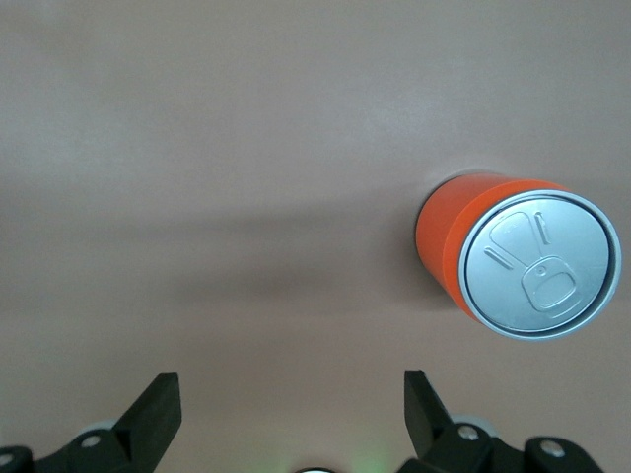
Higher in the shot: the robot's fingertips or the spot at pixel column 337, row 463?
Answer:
The robot's fingertips
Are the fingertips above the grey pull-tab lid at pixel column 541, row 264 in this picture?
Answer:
No
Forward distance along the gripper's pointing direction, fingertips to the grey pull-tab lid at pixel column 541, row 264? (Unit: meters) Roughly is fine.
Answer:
About 0.23 meters
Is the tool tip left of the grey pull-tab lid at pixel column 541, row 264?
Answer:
Yes
